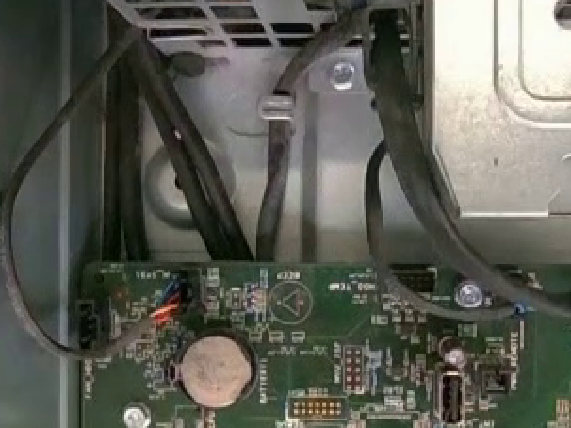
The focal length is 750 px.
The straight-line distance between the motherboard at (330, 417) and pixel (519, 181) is 10.8 cm.
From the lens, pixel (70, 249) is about 21.6 cm away.
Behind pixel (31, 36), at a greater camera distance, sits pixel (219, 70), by 3.8 cm.
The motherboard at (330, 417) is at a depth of 20.9 cm.
